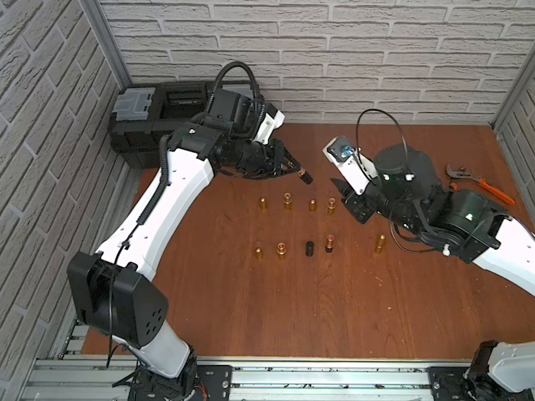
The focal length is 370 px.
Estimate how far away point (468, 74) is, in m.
1.129
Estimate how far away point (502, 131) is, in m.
1.259
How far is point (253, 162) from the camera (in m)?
0.665
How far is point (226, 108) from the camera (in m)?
0.612
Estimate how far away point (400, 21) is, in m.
0.995
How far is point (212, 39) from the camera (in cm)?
103.9
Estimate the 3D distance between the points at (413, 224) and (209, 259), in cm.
59.8
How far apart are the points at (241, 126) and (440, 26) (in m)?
0.676
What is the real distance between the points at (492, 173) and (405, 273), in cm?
44.5
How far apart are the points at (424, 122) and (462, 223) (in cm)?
85.8
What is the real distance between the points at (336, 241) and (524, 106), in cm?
72.0
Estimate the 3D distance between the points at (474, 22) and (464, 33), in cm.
3.9
